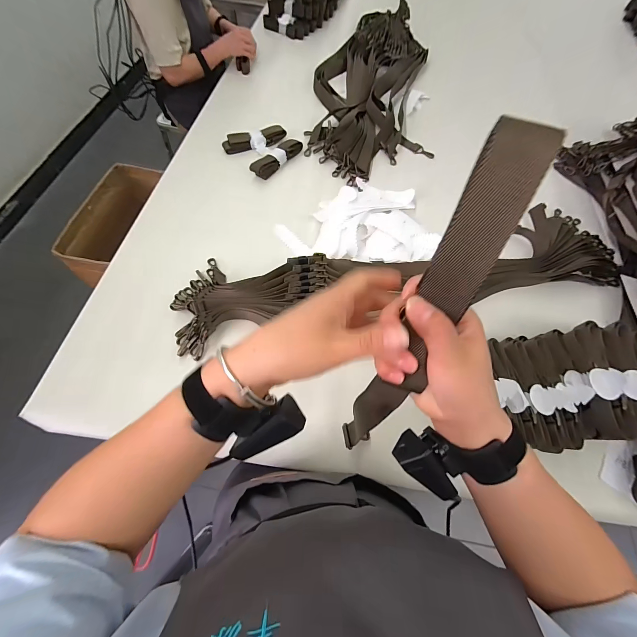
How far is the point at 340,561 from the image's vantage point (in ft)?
0.689

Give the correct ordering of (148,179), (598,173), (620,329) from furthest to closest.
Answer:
(148,179), (598,173), (620,329)

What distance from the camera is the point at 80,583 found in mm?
182

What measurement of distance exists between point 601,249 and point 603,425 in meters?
0.540

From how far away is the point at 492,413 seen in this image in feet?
0.721

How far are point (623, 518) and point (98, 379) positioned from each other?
1039 mm

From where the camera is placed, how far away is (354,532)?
239 millimetres

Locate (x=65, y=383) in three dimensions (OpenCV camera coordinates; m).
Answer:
(-0.511, 0.131, 0.571)

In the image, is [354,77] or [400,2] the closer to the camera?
[354,77]

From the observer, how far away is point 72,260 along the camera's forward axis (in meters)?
0.875

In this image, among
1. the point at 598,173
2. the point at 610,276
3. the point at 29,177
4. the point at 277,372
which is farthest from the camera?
the point at 29,177

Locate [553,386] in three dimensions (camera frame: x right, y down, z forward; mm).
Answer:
(415, 120, 500)

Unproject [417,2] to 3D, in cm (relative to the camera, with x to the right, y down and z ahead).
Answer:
(40.6, -129.1, 115.8)

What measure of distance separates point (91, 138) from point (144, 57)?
130.7 cm

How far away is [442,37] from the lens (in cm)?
113.5

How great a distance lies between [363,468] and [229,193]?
773 mm

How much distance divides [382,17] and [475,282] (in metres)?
1.629

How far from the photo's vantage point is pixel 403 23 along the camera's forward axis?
1.208 meters

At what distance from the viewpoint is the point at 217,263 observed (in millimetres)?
687

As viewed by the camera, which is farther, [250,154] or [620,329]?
[250,154]

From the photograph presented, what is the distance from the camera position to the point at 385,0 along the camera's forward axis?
125.5cm

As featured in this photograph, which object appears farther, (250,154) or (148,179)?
(148,179)

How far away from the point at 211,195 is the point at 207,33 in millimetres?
791
